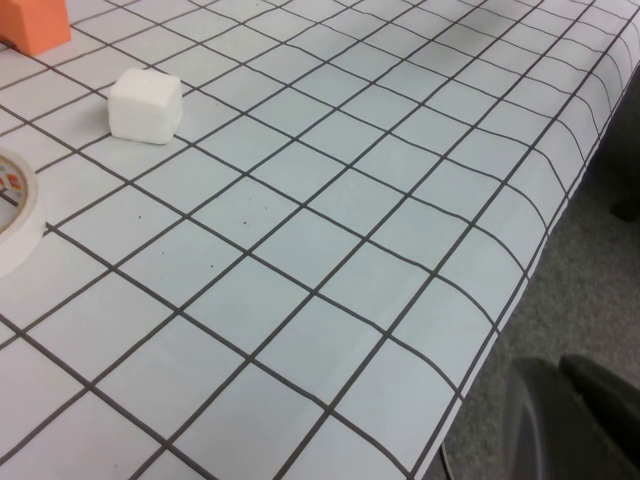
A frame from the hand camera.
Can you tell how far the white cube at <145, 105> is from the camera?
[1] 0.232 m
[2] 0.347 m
2

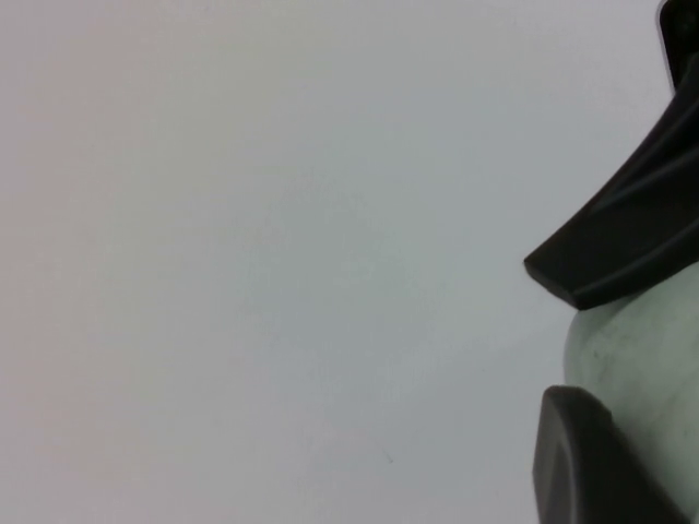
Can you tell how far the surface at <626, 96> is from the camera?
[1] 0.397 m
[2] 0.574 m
1

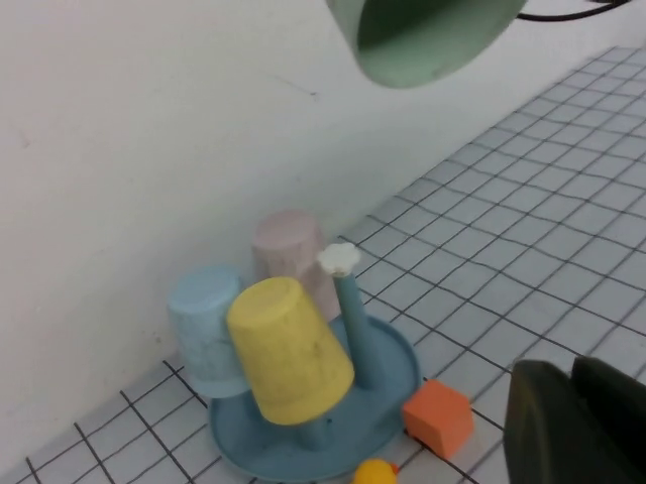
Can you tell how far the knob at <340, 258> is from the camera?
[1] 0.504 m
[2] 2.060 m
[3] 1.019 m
1

